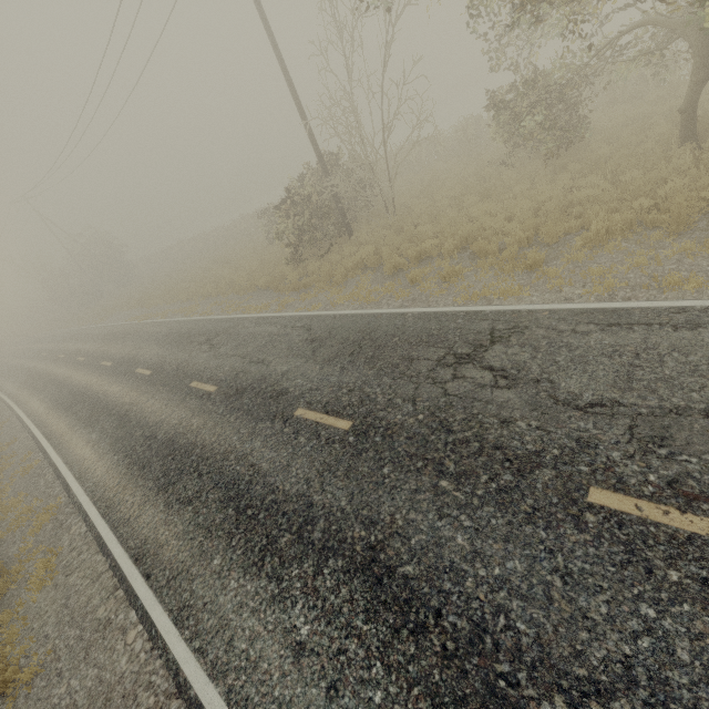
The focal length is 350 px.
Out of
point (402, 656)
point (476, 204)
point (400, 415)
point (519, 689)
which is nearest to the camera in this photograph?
point (519, 689)

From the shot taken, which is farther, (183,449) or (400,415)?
(183,449)

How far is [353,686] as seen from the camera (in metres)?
3.36

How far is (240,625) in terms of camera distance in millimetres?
4293

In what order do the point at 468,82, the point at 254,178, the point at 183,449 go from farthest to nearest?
1. the point at 254,178
2. the point at 468,82
3. the point at 183,449

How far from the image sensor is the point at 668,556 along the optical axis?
3076 mm

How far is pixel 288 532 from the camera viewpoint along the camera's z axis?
16.4ft

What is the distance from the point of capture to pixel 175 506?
21.4ft

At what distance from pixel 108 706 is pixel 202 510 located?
8.02ft

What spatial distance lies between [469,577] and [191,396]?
8513 mm

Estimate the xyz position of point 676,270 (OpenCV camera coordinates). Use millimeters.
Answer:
(5550, -1442, 6113)

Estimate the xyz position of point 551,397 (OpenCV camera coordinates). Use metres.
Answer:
(2.70, 0.58, 4.86)

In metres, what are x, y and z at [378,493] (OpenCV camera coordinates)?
(0.32, 1.89, 4.82)

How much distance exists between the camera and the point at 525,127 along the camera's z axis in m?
11.0

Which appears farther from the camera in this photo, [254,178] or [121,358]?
[254,178]

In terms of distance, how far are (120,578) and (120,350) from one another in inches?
571

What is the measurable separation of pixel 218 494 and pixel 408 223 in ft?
39.5

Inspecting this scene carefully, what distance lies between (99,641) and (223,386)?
543 centimetres

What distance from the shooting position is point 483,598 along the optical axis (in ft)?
11.2

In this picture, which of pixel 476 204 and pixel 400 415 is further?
pixel 476 204

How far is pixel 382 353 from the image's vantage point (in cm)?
749

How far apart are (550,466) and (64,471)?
11909mm
